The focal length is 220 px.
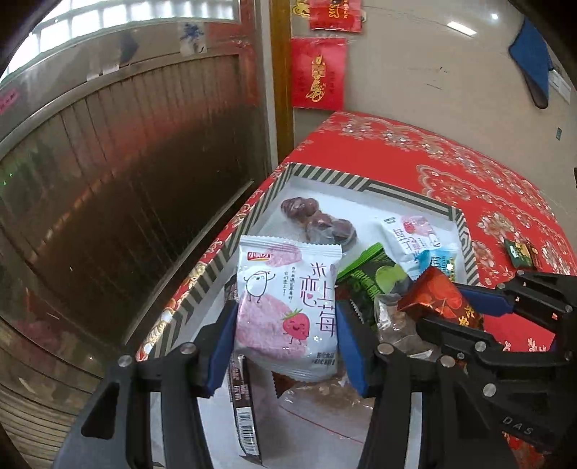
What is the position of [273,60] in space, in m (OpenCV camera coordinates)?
(-0.034, -0.556, 0.478)

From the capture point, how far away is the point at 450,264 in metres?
0.151

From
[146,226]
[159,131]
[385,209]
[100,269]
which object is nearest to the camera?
[385,209]

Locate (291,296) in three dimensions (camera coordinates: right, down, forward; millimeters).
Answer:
(3, 25, 113)

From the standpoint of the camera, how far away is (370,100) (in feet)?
1.776

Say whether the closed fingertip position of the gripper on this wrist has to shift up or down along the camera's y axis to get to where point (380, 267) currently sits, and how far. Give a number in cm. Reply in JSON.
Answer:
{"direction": "up", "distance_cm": 2.0}

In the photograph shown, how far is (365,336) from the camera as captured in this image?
0.280ft

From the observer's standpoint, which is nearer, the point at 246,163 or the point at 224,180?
the point at 224,180

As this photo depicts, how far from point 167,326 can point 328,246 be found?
12.2cm

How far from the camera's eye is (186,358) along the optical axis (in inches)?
2.69

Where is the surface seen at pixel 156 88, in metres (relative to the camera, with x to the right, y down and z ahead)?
(-0.223, -0.278, 0.260)

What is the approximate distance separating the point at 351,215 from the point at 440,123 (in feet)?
1.966

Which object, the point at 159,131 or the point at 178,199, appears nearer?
the point at 159,131

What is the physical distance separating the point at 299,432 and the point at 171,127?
47.5 cm

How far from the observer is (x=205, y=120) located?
0.410 m

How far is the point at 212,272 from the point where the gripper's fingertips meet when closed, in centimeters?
7.1

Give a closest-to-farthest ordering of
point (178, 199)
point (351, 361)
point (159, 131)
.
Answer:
point (351, 361) < point (159, 131) < point (178, 199)

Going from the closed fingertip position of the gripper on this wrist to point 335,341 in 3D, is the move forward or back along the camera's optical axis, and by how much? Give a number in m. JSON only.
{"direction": "back", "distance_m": 0.027}

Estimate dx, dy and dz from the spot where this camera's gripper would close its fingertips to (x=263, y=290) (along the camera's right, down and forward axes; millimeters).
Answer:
(-11, -13, -17)

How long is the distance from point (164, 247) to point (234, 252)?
1.020 feet

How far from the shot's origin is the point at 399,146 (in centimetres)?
39.9

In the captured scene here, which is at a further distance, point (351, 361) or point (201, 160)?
point (201, 160)

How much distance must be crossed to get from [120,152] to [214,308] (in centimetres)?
29.9

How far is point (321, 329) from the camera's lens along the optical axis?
10.6cm

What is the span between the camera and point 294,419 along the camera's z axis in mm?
116

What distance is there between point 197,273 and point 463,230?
0.272 m

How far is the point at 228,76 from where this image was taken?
40.5 centimetres
